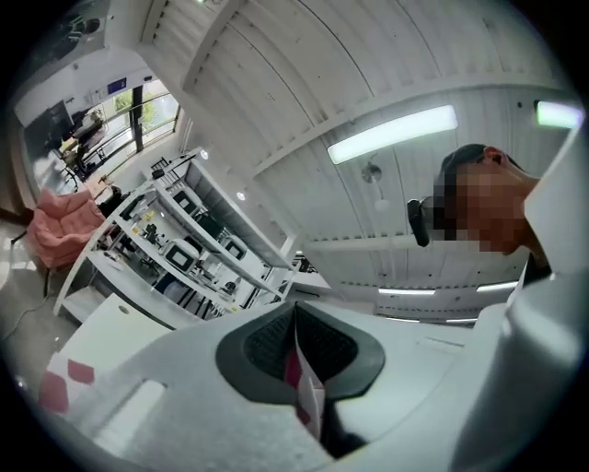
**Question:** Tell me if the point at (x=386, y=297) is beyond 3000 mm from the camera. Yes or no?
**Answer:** yes

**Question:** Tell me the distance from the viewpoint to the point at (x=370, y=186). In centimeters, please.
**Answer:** 173.1 cm

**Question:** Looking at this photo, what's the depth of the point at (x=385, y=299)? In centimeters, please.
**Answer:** 403.2 cm

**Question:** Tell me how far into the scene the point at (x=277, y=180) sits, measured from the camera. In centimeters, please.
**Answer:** 235.0 cm

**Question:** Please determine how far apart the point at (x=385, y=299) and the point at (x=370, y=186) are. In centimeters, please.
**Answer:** 424.3 cm

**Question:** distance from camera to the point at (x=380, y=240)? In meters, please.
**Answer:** 2.254 m

